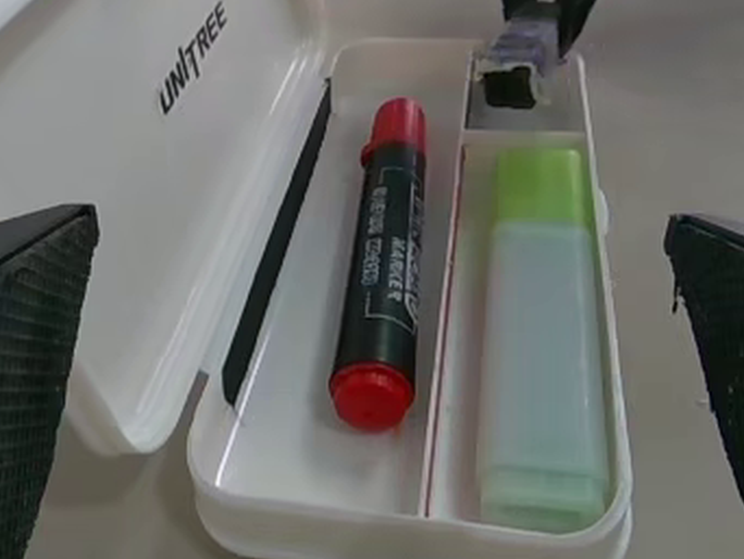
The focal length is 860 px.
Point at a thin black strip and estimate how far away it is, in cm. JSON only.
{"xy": [266, 279], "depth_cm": 22.3}
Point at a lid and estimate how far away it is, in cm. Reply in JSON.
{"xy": [540, 183], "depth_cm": 24.0}
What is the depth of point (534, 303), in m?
0.203
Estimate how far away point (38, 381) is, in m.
0.083
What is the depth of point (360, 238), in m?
0.221
